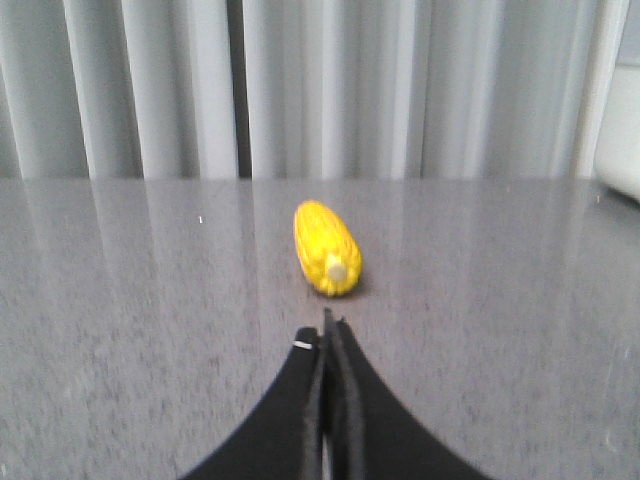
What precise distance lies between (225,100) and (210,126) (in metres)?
0.048

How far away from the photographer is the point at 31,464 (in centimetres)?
24.1

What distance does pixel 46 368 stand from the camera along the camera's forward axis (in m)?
0.314

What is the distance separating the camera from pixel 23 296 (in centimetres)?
40.4

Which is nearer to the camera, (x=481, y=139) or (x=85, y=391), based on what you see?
(x=85, y=391)

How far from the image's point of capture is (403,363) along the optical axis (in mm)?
318

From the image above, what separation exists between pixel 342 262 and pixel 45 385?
21.5cm

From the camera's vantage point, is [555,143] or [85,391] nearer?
[85,391]

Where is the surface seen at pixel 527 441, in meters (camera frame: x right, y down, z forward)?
(0.108, 0.109, 0.255)

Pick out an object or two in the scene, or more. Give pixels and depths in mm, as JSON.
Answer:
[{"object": "corn", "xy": [327, 247], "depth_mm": 394}]

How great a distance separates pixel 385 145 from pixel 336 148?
0.078 meters

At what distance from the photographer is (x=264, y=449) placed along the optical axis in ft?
0.222

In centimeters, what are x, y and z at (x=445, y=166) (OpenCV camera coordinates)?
(20.6, -9.9, 78.8)

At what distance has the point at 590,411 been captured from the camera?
0.275 m

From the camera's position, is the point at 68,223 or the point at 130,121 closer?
the point at 68,223

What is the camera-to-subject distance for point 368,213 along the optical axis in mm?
622

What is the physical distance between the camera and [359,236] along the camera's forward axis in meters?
0.539

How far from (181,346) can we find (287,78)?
522 mm
